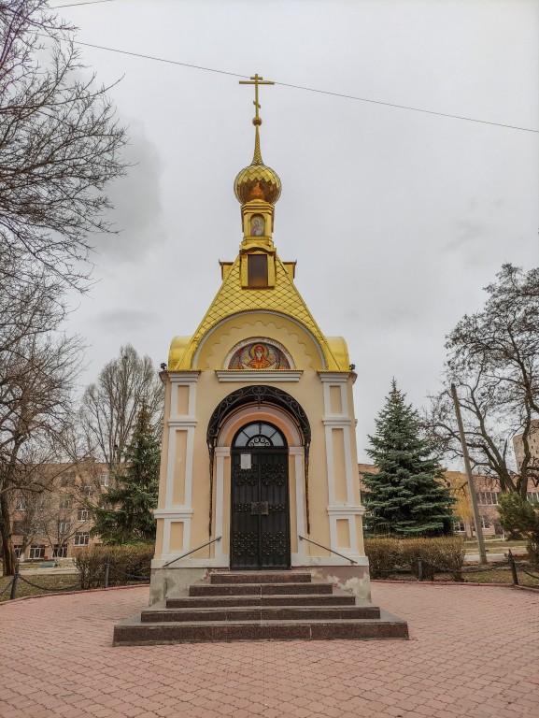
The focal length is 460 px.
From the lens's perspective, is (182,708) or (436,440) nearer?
(182,708)

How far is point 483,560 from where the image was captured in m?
16.9

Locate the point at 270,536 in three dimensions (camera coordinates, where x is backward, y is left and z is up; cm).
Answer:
(-927, -2, -355)

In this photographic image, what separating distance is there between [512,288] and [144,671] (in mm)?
17647

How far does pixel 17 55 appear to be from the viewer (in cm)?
442

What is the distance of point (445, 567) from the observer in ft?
41.9

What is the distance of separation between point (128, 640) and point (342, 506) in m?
4.56

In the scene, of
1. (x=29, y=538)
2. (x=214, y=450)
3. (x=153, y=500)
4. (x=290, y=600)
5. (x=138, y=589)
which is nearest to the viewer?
(x=290, y=600)

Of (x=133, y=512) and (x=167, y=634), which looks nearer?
(x=167, y=634)

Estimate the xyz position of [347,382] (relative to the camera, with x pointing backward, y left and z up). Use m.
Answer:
(-10.23, -1.73, -0.53)

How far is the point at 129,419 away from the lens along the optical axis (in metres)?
24.0

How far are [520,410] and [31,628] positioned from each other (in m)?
17.8

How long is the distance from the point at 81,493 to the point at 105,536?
6229 millimetres

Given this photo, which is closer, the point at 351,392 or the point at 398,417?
the point at 351,392

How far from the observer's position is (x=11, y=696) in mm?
4664

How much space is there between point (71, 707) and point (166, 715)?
39.0 inches

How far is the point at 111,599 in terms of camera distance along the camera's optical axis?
36.8 ft

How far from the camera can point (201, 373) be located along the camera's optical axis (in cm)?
1024

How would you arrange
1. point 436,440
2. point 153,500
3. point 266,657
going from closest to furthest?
point 266,657
point 153,500
point 436,440

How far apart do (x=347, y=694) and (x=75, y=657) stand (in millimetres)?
3642

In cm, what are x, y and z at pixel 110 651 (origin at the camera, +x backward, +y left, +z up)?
(-632, 217, -399)

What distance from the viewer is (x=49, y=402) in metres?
10.9

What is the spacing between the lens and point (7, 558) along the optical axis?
1895 cm
